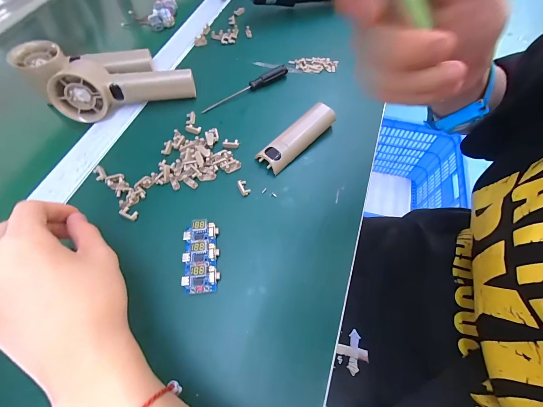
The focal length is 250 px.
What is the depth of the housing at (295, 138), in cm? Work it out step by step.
Edges: (267, 168), (333, 110)
Real size across the view ≈ 10.2 cm
Size in pixels = √((333 − 267)² + (168 − 110)²) = 88 px
Distance from the camera = focal length × real size / size in pixels = 250 × 10.2 / 88 = 29.0 cm
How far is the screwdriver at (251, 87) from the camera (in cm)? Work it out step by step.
Edges: (201, 112), (288, 68)
Real size across the view ≈ 13.1 cm
Size in pixels = √((288 − 201)² + (112 − 68)²) = 97 px
Distance from the camera = focal length × real size / size in pixels = 250 × 13.1 / 97 = 33.8 cm
